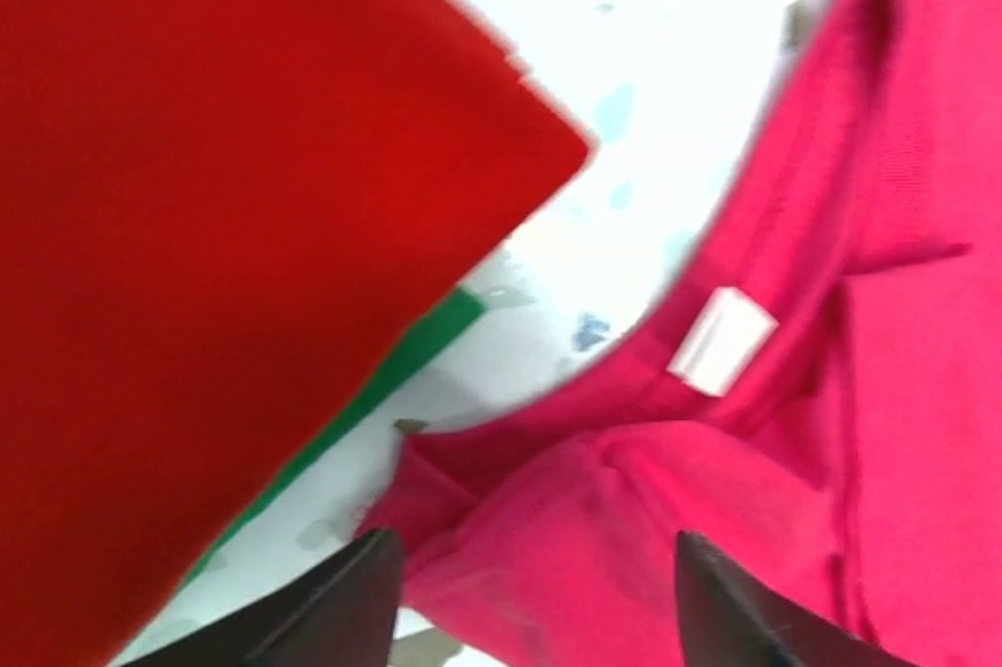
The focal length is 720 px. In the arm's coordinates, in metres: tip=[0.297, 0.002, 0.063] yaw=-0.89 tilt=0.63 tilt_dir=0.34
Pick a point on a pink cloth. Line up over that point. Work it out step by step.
Pink cloth: pixel (922, 461)
Spot straight below the gripper: (508, 489)
Gap right in the picture ≈ 0.131 m
Gap up in the picture ≈ -0.003 m
Picture right, in the arm's axes = (cos(yaw), sin(yaw)) = (cos(-0.89), sin(-0.89)) = (0.629, -0.777)
Picture up, in the arm's axes = (-sin(yaw), cos(yaw)) = (0.777, 0.629)
Move = gap right × picture right + gap up × picture up = 0.131 × (0.629, -0.777) + (-0.003) × (0.777, 0.629) = (0.080, -0.104) m
Goal = tip + move = (0.297, 0.002) + (0.080, -0.104) = (0.377, -0.102) m
Length of the move = √(0.080² + (-0.104)²) = 0.131 m
Already lined up (within 0.02 m)? 0.131 ≥ 0.02, so no
